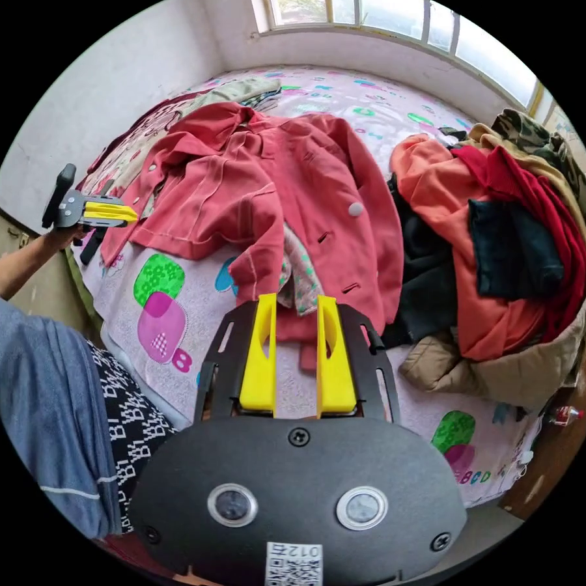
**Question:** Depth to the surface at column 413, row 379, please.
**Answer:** 28.2 centimeters

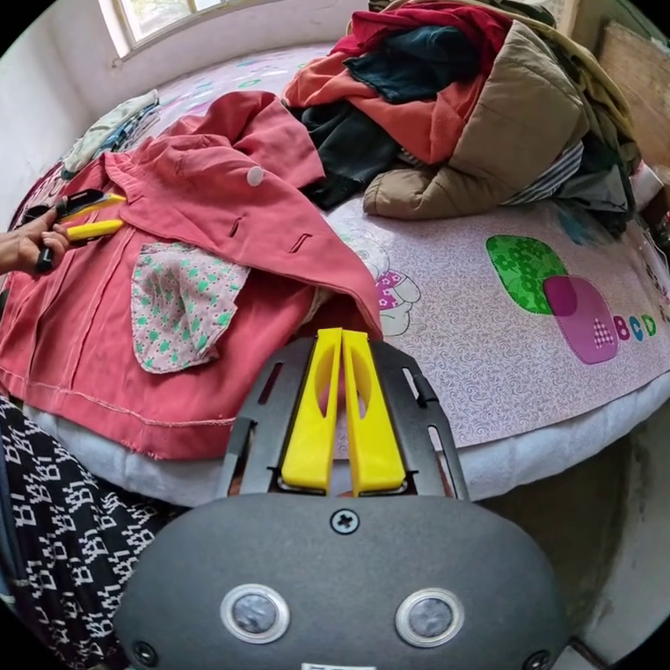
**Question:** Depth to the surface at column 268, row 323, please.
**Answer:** 24.6 centimeters

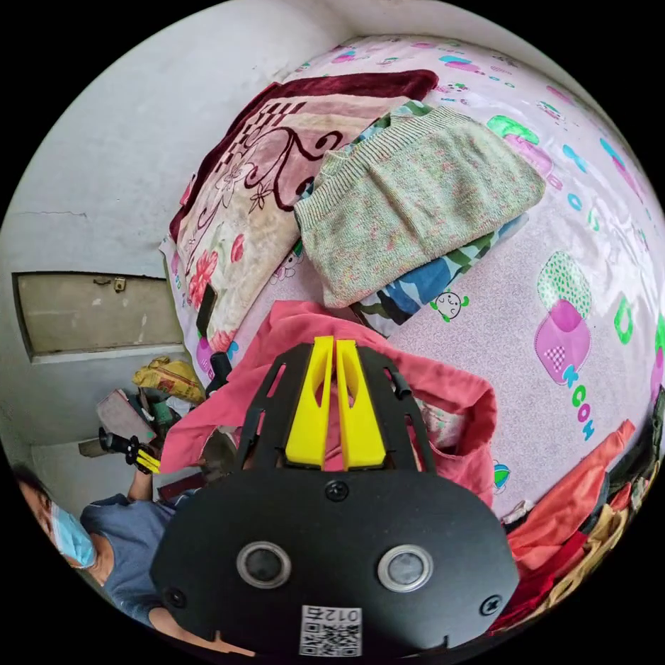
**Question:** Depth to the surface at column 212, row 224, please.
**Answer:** 70.1 centimeters

